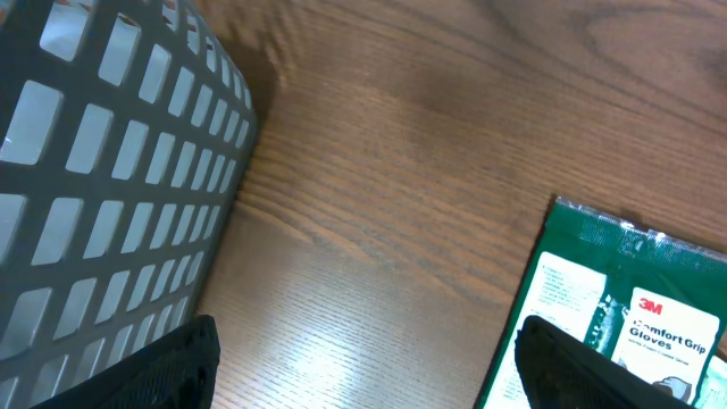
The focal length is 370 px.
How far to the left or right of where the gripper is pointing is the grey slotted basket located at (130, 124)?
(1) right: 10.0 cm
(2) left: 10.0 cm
(2) left: 10.0 cm
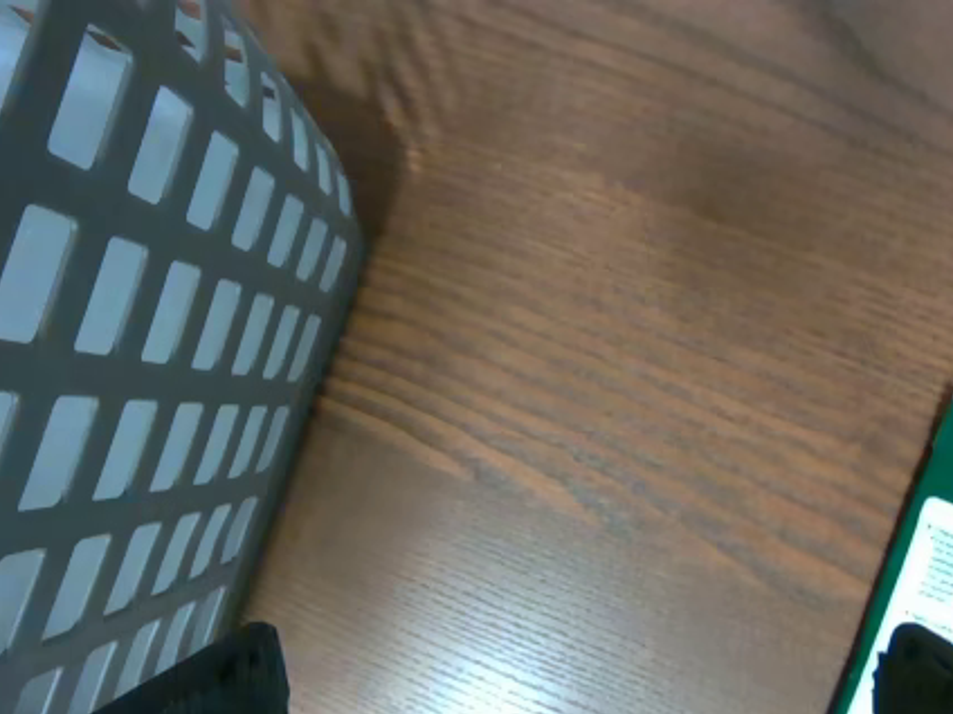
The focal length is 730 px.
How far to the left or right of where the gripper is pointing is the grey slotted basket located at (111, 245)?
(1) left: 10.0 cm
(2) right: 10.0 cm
(1) left: 10.0 cm
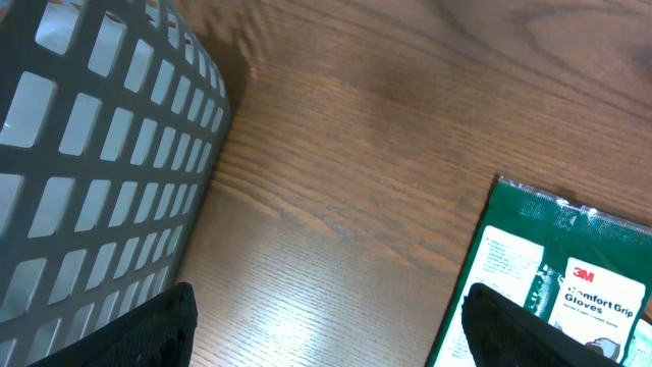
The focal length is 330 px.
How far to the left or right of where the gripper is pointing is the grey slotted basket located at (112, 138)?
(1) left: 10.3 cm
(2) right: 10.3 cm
(1) left: 10.3 cm
